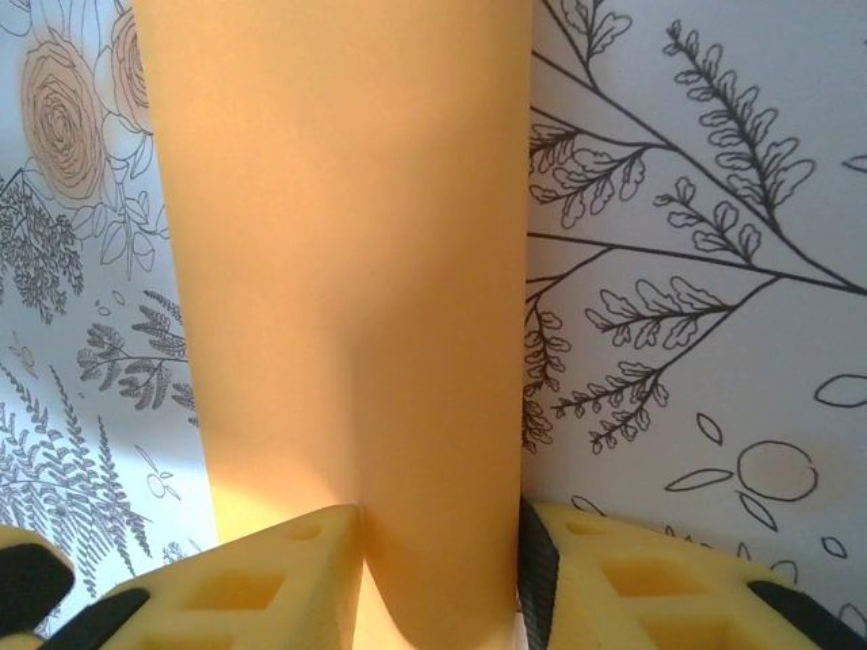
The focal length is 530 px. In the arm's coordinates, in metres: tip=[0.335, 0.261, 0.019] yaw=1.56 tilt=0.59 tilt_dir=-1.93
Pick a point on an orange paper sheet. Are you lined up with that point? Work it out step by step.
Orange paper sheet: at (342, 138)
Going straight down, the gripper lands at: (444, 526)
Error right in the picture ≈ -0.012 m
Error up in the picture ≈ 0.066 m
Picture right, in the arm's axes = (cos(yaw), sin(yaw)) = (cos(1.56), sin(1.56)) = (0.011, 1.000)
Picture up, in the arm's axes = (-sin(yaw), cos(yaw)) = (-1.000, 0.011)
Move = error right × picture right + error up × picture up = -0.012 × (0.011, 1.000) + 0.066 × (-1.000, 0.011) = (-0.066, -0.011) m
Goal = tip + move = (0.335, 0.261) + (-0.066, -0.011) = (0.269, 0.250) m
Distance to move = √((-0.066)² + (-0.011)²) = 0.067 m
Lined up (within 0.02 m)? 0.067 ≥ 0.02, so no
